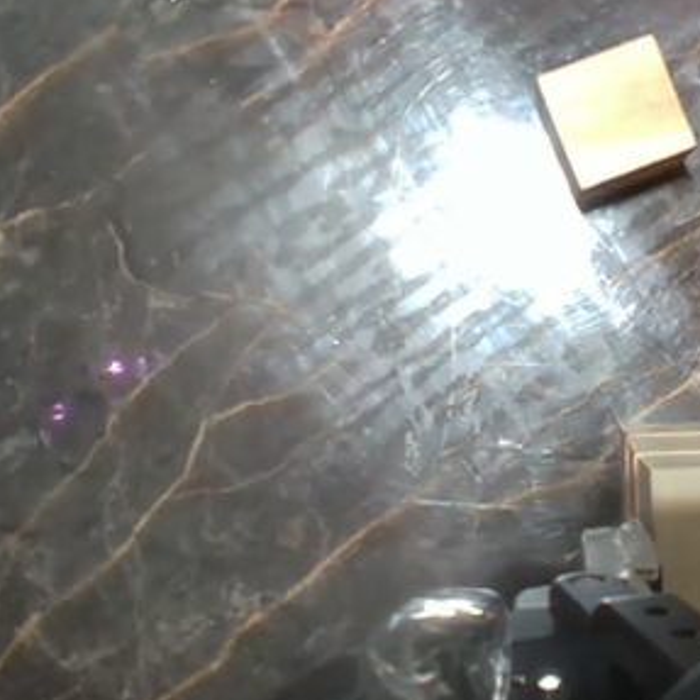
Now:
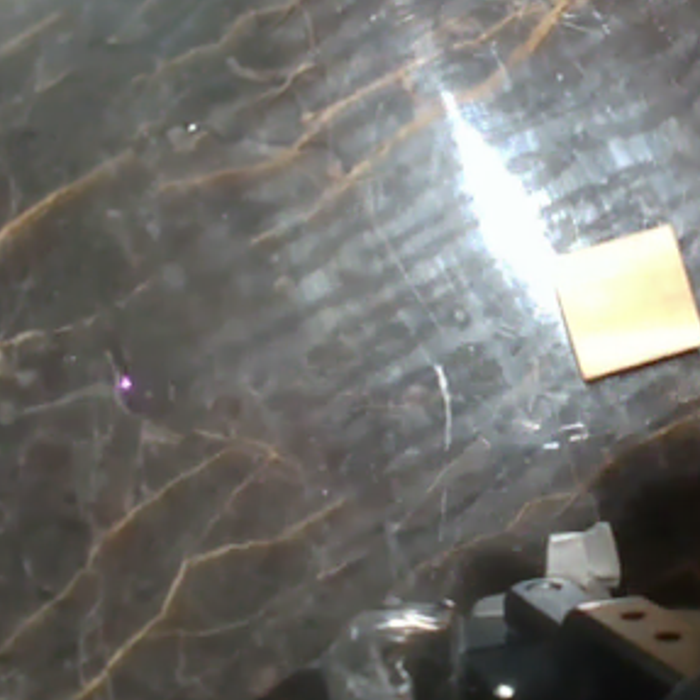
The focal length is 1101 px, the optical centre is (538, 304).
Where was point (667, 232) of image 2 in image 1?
[648, 42]
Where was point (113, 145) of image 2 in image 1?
[97, 21]
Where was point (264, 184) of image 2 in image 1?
[248, 47]
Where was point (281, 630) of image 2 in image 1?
[304, 481]
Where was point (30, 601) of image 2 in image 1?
[52, 475]
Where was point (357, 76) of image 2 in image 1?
out of view
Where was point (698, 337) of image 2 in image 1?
[688, 141]
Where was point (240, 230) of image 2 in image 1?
[229, 94]
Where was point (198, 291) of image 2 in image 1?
[194, 157]
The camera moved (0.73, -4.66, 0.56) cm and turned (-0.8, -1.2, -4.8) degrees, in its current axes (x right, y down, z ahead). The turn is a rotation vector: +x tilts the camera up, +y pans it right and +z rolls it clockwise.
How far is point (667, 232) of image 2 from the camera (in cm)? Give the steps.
In image 1: (648, 42)
Lens distortion: small
Corrected for the turn = (648, 42) rotated by (0.8, 1.2, 4.8) degrees = (694, 36)
Disparity in y = 36 − 232 = -196 px
Pixels from centre = 36 − 304 = -268 px
Depth = (focal length × move down − pixels from centre × move ahead) / disparity = (1101 × (-4.66) − (-268) × 0.56) / (-196) = (-5130.66 − (-150.08)) / (-196) = -4980.58 / (-196) = 25.4 cm
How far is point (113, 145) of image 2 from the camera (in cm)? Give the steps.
In image 1: (97, 21)
Lens distortion: small
Corrected for the turn = (97, 21) rotated by (0.8, 1.2, 4.8) degrees = (148, -28)
Disparity in y = -28 − 145 = -173 px
Pixels from centre = -28 − 304 = -332 px
Depth = (focal length × move down − pixels from centre × move ahead) / disparity = (1101 × (-4.66) − (-332) × 0.56) / (-173) = (-5130.66 − (-185.92)) / (-173) = -4944.74 / (-173) = 28.6 cm
